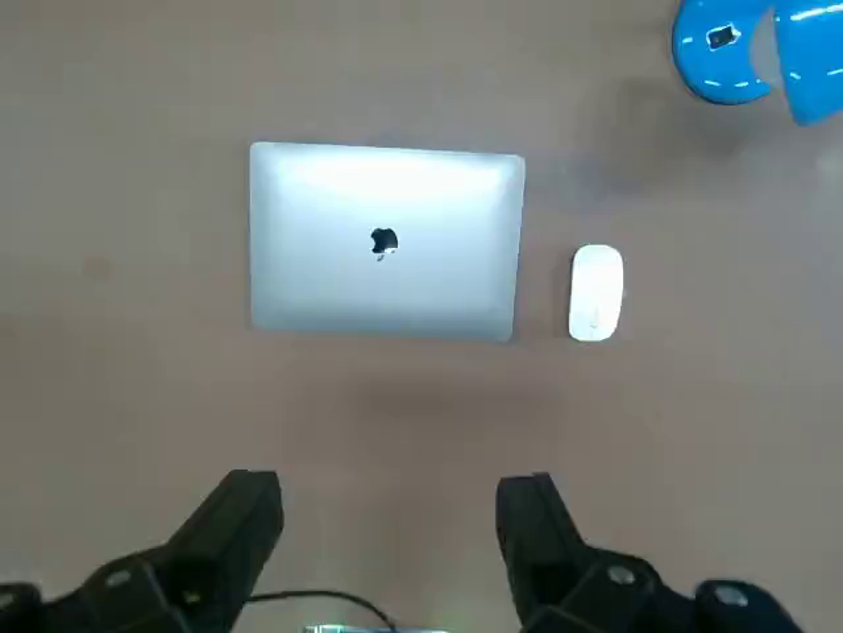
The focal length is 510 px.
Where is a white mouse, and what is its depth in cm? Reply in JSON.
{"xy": [596, 294], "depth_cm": 58.5}
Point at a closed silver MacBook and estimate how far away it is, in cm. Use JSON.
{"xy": [385, 240], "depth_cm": 57.5}
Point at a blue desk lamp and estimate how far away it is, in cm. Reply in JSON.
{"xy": [718, 54], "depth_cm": 53.6}
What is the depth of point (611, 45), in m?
0.55
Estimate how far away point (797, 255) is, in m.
0.59
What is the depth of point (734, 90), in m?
0.54
